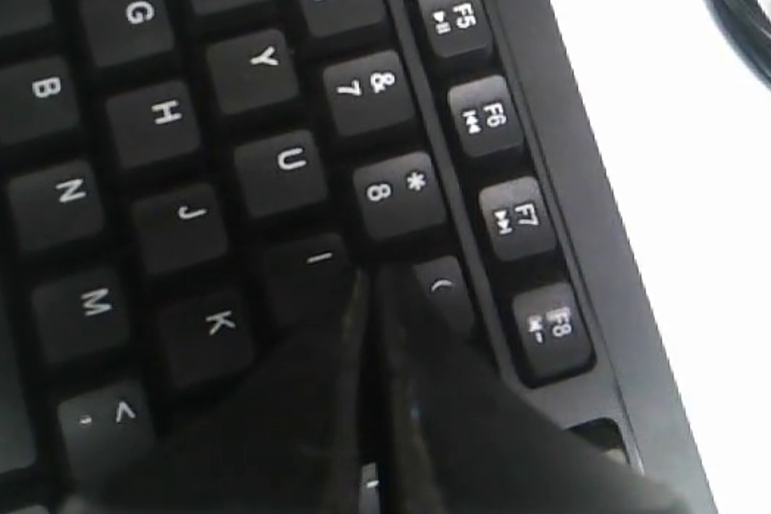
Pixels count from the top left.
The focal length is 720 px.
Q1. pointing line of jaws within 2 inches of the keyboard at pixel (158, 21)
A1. Nope.

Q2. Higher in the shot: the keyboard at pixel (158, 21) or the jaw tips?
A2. The keyboard at pixel (158, 21).

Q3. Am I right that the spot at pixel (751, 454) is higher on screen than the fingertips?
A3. Nope.

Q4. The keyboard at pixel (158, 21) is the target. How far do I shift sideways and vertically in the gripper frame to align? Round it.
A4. 0.04 metres to the left, then 0.05 metres up.

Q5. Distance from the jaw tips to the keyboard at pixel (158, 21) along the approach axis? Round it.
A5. About 0.03 metres.

